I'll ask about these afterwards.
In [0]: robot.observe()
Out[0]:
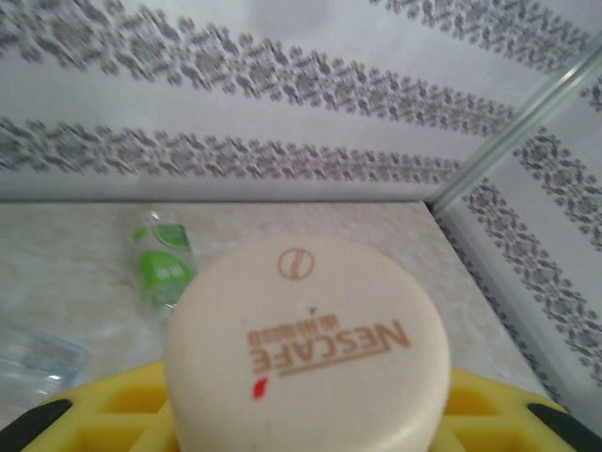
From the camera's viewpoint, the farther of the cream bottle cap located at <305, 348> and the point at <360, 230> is the point at <360, 230>.
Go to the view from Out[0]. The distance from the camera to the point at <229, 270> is 6cm.
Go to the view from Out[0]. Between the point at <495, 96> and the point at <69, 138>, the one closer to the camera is the point at <69, 138>.
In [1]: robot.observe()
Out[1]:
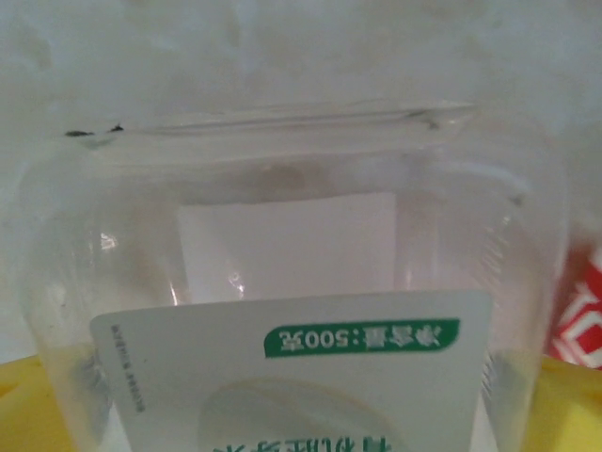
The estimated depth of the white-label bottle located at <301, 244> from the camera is 11cm.
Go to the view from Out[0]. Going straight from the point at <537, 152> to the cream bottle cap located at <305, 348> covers 76cm.
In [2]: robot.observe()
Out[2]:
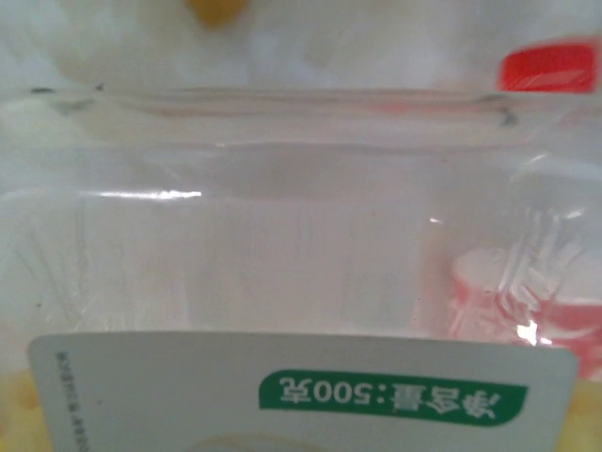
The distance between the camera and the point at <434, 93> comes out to 16cm.
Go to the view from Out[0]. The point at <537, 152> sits 66cm from the camera.
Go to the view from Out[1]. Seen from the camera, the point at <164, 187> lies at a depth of 11cm.
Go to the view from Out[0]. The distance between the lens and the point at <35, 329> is 34cm.
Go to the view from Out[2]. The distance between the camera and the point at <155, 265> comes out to 16cm.
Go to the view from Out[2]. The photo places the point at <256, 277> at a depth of 16cm.
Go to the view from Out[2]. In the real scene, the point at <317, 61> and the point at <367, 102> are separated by 3cm, point to point.
